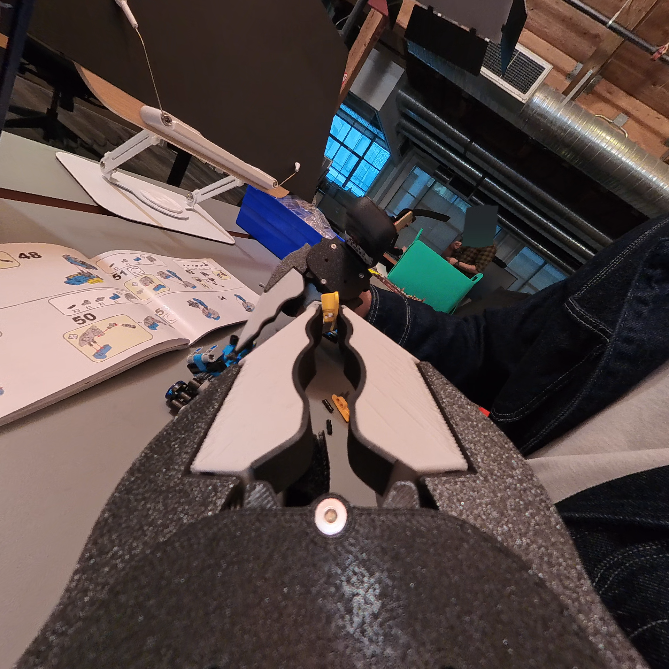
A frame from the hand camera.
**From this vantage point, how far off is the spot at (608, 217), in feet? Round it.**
13

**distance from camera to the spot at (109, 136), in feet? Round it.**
8

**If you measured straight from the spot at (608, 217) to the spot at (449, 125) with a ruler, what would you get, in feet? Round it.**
9

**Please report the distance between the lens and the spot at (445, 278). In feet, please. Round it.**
5

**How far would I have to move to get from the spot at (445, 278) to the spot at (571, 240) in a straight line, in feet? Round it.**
15

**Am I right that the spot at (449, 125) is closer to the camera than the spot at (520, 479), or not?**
no

